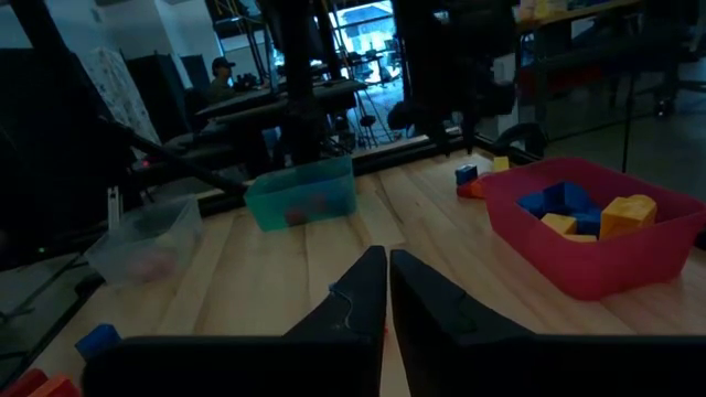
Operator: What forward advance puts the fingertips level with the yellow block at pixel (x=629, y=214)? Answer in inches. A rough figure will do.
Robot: roughly 8 in
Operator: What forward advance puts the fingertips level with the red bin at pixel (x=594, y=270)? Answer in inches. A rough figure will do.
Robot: roughly 6 in
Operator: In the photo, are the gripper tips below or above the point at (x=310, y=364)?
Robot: above
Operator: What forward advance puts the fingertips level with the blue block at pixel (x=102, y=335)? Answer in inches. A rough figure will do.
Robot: roughly 8 in
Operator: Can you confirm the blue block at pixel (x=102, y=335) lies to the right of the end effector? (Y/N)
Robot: N
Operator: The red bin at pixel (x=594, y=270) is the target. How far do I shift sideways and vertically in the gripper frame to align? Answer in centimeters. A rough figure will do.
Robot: right by 19 cm, then down by 10 cm
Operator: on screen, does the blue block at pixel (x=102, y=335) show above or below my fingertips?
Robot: below
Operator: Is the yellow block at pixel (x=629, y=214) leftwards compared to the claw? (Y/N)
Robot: N
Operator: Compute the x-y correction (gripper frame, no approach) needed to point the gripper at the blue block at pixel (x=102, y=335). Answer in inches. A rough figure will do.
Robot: left by 11 in, then down by 8 in
